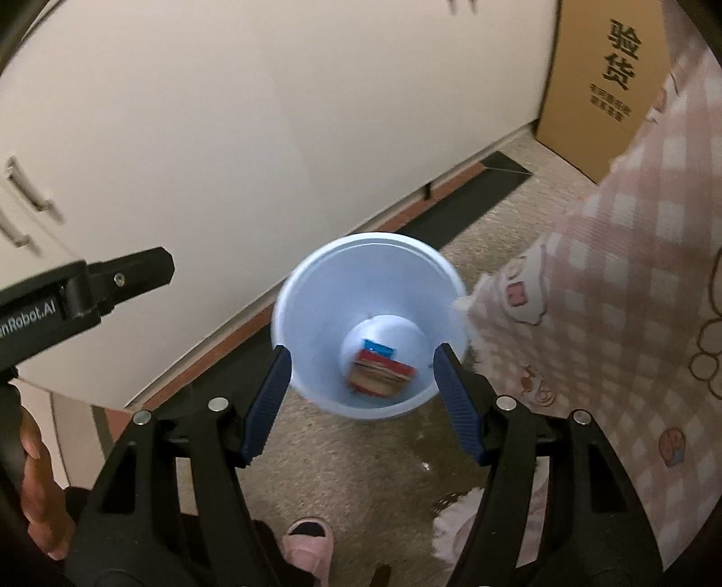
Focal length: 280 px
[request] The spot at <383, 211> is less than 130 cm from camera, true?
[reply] Yep.
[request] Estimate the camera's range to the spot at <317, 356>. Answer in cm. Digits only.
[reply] 43.7
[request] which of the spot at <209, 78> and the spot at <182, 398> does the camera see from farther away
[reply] spot at <182, 398>
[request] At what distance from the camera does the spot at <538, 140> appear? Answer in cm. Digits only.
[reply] 81.5
